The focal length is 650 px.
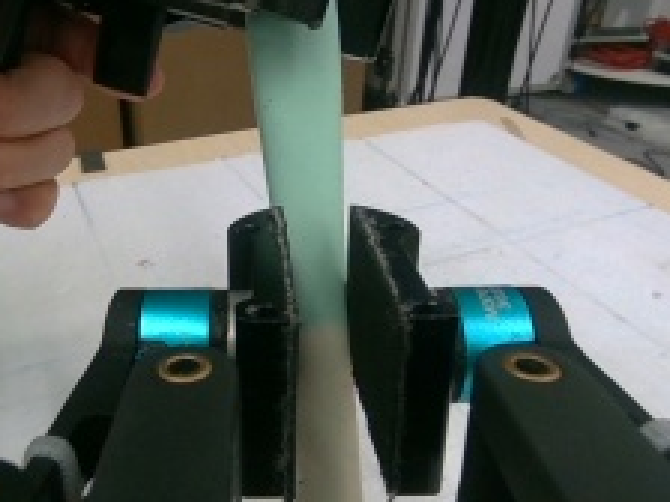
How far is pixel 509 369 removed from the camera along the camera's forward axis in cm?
7.0

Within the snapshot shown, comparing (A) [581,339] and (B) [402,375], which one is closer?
(B) [402,375]

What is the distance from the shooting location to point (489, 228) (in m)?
0.460

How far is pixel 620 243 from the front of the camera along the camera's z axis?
45.2 centimetres

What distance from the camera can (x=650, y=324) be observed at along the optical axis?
1.237ft

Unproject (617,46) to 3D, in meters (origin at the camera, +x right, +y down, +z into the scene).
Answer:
(1.116, -0.821, 2.736)

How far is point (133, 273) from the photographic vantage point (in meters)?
0.385

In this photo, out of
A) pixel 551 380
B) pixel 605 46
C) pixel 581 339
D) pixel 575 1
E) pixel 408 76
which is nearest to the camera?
pixel 551 380

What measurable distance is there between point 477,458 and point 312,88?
2.37 inches

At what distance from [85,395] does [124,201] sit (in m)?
0.414

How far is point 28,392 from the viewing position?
294mm

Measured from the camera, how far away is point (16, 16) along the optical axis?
16.5cm

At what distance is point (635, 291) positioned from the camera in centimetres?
40.4

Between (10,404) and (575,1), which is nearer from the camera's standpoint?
(10,404)

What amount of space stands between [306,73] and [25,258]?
34.8 centimetres

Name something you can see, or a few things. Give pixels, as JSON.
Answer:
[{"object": "spatula", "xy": [297, 94]}]

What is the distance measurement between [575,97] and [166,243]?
8.756 ft

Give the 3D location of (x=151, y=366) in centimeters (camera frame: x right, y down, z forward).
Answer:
(-1.9, 1.2, 6.6)
